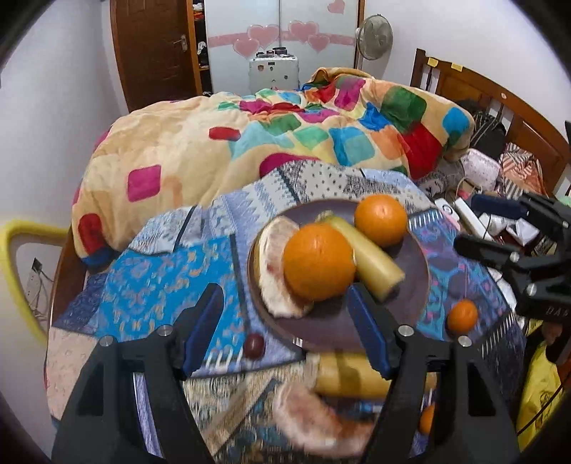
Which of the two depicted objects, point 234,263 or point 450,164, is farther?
point 450,164

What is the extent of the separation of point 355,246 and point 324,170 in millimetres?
243

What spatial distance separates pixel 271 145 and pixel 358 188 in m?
0.190

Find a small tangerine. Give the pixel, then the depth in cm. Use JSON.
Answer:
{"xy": [462, 316], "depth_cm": 15.5}

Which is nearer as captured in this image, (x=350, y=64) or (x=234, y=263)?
(x=234, y=263)

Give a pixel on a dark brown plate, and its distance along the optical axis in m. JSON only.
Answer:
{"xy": [416, 271], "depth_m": 0.205}

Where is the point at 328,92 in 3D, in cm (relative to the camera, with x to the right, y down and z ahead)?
(18.7, -61.3, 82.8)

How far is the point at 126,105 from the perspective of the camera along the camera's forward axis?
1676 mm

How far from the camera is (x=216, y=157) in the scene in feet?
1.448

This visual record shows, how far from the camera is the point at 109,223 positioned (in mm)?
409

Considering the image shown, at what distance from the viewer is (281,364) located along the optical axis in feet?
0.550

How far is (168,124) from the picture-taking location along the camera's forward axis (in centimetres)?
54.2

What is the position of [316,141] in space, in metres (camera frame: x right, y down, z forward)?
(0.073, -0.211, 0.491)

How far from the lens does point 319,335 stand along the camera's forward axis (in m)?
0.171

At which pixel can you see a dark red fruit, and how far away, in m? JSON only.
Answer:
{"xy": [254, 345], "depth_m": 0.167}

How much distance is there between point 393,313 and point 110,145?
718 mm

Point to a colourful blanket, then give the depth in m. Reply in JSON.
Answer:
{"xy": [286, 136], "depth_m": 0.514}

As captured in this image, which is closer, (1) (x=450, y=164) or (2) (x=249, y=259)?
(2) (x=249, y=259)

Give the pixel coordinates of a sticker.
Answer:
(354, 257)

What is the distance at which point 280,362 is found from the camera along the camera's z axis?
169mm

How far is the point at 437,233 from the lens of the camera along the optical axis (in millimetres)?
258

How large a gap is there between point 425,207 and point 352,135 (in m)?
0.318
